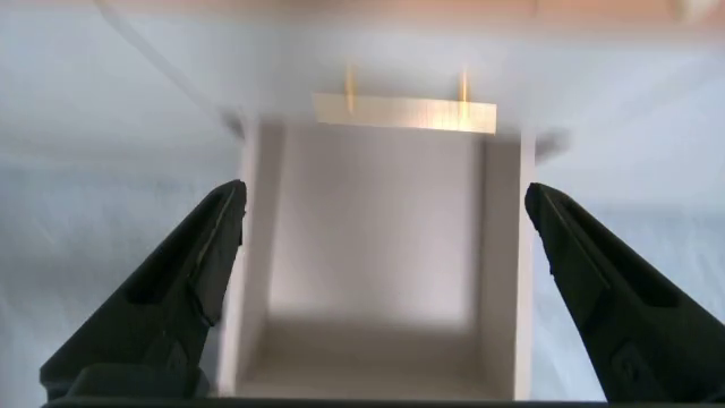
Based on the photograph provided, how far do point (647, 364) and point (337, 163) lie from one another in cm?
51.4

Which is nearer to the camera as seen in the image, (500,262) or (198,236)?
(198,236)

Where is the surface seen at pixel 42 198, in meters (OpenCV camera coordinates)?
(-0.835, -0.013, 0.963)

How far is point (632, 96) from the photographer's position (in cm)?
27.9

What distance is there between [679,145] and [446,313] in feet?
1.155

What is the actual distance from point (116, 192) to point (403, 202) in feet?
2.666

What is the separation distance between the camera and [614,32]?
0.190 m

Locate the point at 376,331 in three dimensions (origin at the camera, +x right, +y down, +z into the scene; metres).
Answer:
(0.023, 0.190, 0.550)

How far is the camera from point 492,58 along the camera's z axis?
0.738 ft

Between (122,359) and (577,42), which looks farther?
(577,42)

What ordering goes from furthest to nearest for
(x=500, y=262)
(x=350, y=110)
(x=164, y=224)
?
(x=164, y=224), (x=500, y=262), (x=350, y=110)

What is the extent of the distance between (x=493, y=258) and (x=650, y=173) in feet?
0.979

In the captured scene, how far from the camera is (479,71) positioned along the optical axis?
243mm

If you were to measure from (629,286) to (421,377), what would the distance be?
48.3 centimetres

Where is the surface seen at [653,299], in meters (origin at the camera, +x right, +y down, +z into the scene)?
(0.063, 0.021, 0.079)

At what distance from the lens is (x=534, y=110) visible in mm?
314

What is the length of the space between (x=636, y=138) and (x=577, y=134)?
2.74 inches

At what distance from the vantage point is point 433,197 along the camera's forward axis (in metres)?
0.560

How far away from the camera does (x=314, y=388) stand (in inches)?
17.65

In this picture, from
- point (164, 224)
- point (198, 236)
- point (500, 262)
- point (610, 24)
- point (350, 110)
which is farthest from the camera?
point (164, 224)

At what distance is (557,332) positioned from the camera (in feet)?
3.019

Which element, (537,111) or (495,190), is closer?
(537,111)

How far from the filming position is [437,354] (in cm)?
54.5
